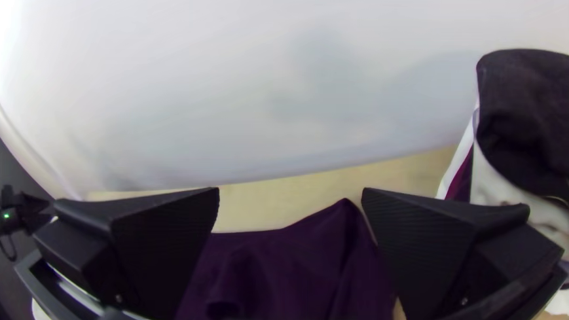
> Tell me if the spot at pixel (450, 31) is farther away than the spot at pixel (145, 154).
no
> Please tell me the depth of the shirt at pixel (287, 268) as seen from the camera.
roughly 253 mm
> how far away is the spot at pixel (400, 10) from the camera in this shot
roughly 209 mm
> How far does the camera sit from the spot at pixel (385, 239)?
roughly 86 mm
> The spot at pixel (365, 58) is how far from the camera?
roughly 269 mm
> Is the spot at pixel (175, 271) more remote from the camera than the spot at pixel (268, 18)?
no
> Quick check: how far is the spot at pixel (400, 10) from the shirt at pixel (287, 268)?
roughly 353 mm
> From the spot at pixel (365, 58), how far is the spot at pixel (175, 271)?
roughly 307 mm
